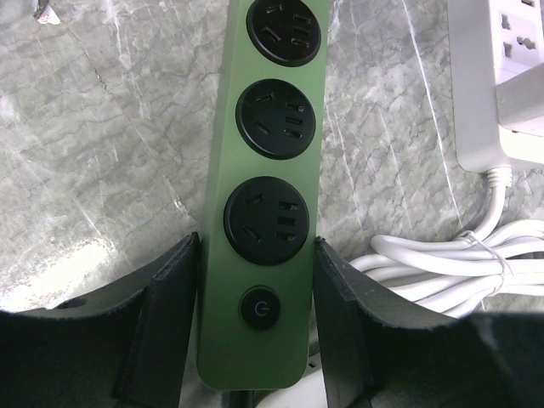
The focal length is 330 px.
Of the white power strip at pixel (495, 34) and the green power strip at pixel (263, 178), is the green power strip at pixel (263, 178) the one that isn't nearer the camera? no
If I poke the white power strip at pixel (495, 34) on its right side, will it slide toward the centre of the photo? yes
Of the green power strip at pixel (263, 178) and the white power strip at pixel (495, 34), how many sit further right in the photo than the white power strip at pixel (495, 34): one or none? none
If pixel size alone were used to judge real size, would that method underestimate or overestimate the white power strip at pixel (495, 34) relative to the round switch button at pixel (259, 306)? underestimate
